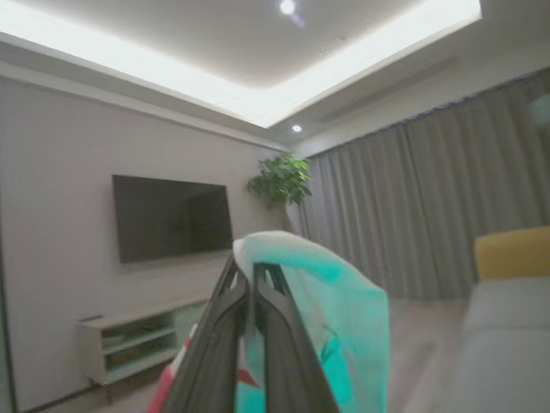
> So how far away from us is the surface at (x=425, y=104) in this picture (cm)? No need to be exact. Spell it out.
Three hundred thirty-three centimetres.
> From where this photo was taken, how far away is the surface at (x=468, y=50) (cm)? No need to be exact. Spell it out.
Two hundred eighty-three centimetres.
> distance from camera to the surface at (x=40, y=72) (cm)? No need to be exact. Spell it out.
Two hundred five centimetres.
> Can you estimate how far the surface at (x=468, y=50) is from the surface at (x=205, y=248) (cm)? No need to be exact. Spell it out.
Three hundred nine centimetres.
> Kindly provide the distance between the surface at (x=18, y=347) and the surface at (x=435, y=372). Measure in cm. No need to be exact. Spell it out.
Two hundred fifty centimetres.
